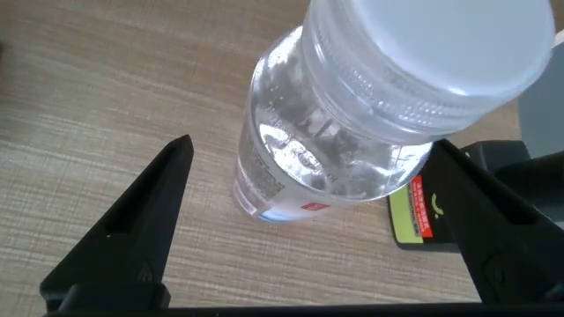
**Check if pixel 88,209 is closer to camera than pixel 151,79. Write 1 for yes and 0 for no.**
1

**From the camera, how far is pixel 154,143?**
22.0 centimeters.

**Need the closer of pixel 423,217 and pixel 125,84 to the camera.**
Pixel 423,217.

